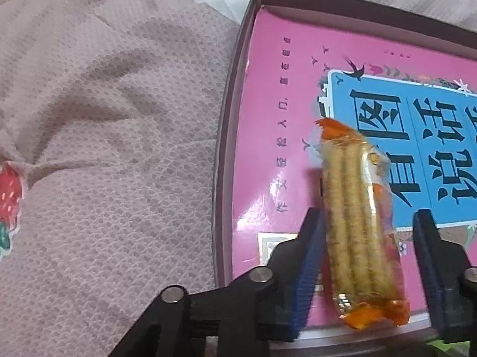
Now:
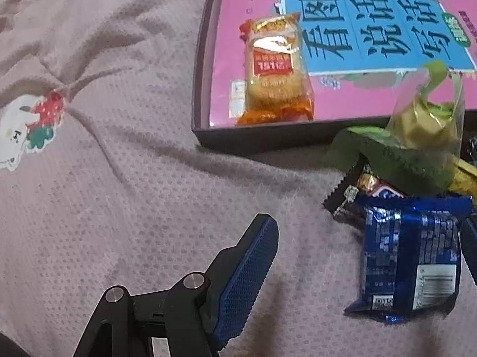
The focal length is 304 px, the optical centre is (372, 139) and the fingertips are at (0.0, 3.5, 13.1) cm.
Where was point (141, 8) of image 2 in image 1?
[127, 65]
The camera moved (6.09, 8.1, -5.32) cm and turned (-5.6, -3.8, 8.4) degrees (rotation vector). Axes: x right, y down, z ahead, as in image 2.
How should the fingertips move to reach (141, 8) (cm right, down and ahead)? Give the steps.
Match in image 1: (127, 65)
Lens distortion: too large to triangulate
Depth by eye ≈ 19.5 cm
Right of the camera ≈ -20.7 cm
Down from the camera ≈ -11.8 cm
From the fingertips = (right, down, depth) - fingertips = (-20.7, -11.8, 19.5) - (0.0, 3.5, 13.1) = (-20.7, -15.3, 6.4) cm
Would the fingertips close on that exact spot? no
